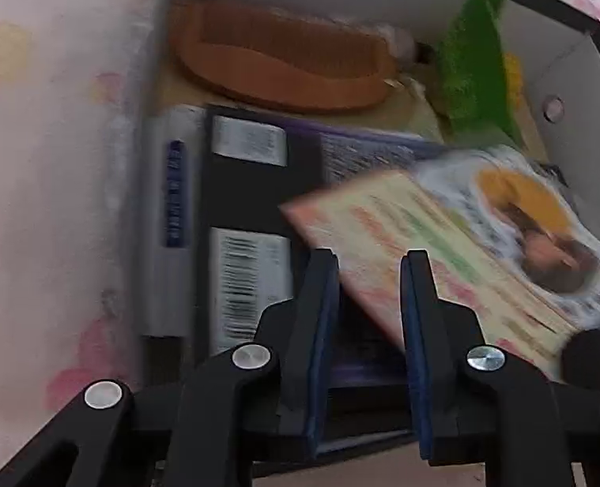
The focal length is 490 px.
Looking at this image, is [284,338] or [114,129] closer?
[284,338]

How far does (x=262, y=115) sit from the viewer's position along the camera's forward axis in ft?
0.598

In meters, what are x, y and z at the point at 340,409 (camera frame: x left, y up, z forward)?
(-0.011, -0.051, 0.143)

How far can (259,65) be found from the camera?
23.5cm

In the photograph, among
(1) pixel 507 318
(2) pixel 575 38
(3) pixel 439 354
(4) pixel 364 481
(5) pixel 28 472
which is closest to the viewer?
(5) pixel 28 472

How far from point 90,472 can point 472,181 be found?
16.6 cm

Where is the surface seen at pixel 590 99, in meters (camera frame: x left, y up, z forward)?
(-0.211, 0.098, 0.295)

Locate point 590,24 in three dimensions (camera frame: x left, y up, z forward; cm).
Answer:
(-21.0, 15.2, 27.9)

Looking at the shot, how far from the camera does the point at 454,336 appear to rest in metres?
0.088

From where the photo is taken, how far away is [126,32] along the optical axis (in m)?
0.235

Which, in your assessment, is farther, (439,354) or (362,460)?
(362,460)

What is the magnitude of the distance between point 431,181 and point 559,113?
22.1cm

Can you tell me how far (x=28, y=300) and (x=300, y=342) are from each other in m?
0.141

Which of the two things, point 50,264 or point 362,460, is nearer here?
point 50,264

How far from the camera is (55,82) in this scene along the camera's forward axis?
207 millimetres

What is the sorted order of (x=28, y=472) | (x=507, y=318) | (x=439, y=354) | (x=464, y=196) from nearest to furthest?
(x=28, y=472) → (x=439, y=354) → (x=507, y=318) → (x=464, y=196)

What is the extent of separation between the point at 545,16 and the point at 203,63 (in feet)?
0.750

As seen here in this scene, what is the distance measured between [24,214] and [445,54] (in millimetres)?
237

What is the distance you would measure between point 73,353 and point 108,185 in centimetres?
7.8

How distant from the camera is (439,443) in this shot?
0.070 metres

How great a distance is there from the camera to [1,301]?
169 mm

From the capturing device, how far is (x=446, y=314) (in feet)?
0.311

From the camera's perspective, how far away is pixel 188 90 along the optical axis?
0.228m
